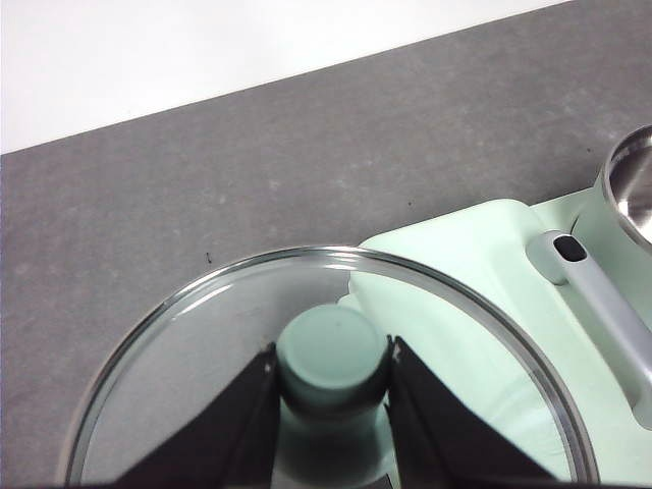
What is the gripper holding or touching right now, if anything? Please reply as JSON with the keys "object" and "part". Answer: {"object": "glass lid", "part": "knob"}
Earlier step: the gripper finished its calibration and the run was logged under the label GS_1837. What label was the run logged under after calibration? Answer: The run was logged under the label GS_1837.
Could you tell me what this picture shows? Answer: A gripper's dark fingers are around the pale green knob of a clear glass lid, above a grey surface with a pale green object and part of a metal-lined pot with a grey handle to the right.
Point (x=325, y=249) to the lid at (x=204, y=336), how far? Roughly is fine. Answer: approx. 6cm
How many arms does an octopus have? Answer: An octopus has eight arms.
Please tell me whether point (x=239, y=355) or point (x=265, y=103) is farther from the camera. Answer: point (x=265, y=103)
What distance is point (x=213, y=308) from the camera at? Roughly is fine. Answer: approx. 18cm
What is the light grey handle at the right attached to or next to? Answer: A pale green, metal-lined pot
